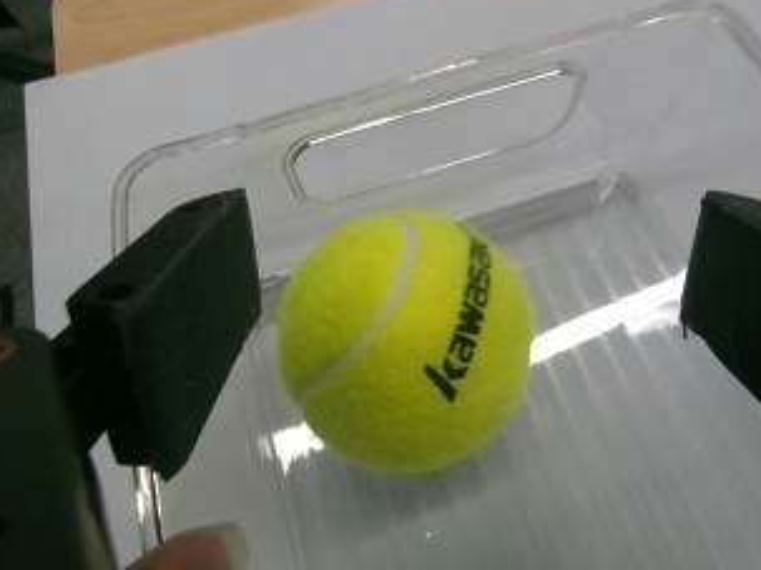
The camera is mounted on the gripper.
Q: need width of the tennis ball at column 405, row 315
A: 2.3 in
